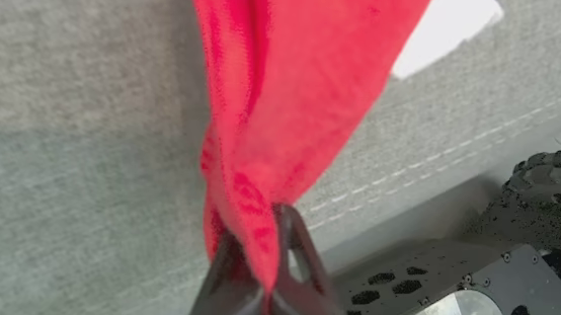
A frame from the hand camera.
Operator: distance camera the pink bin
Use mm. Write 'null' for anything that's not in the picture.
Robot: null
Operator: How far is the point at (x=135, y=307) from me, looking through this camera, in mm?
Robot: 111 mm
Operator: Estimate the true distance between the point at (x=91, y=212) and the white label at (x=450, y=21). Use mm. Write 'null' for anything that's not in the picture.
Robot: 101 mm
